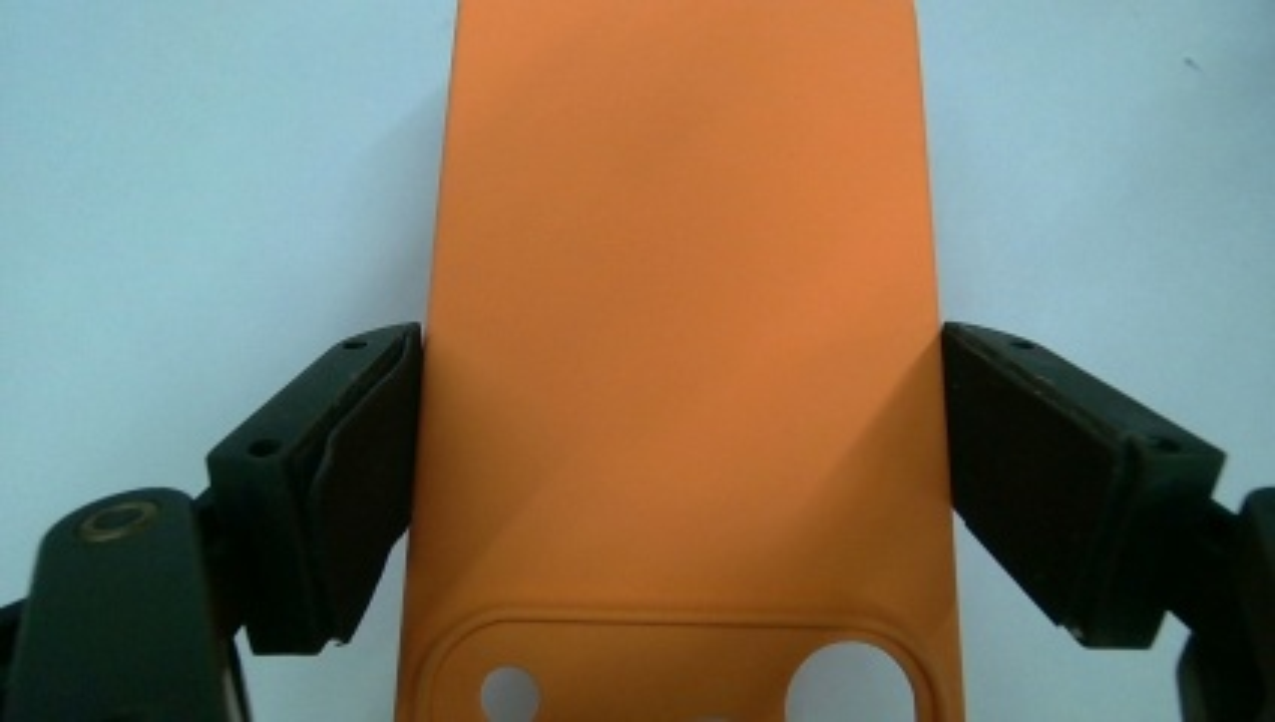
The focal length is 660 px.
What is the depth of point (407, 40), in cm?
15.6
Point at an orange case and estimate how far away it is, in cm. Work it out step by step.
Pixel: (684, 518)
Edges: (428, 361), (939, 361)
Span in pixels = 939 - 428 = 511 px
True span ≈ 6.9 cm
Depth = focal length · true span / span in pixels = 660 · 6.9 / 511 = 8.9 cm
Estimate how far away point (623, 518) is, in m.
0.084
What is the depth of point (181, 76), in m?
0.151
